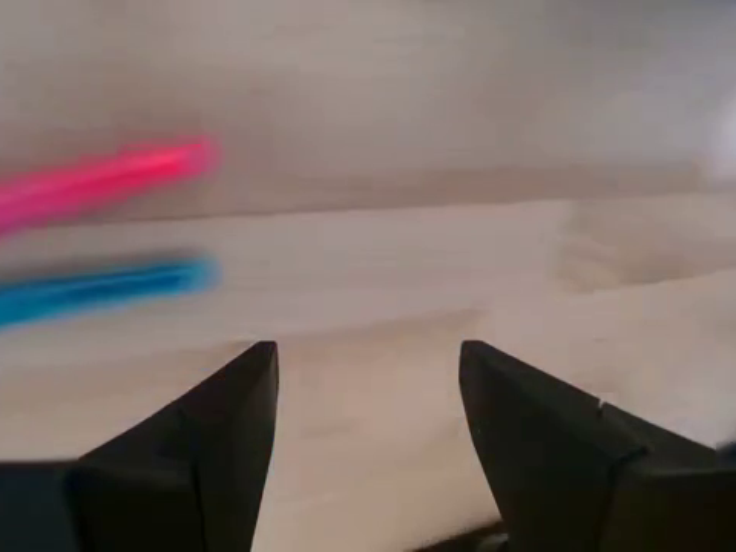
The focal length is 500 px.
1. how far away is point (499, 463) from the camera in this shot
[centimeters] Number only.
9.0
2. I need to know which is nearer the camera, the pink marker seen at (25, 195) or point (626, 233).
pink marker seen at (25, 195)
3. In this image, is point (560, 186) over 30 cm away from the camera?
no
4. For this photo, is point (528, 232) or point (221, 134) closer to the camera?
point (221, 134)
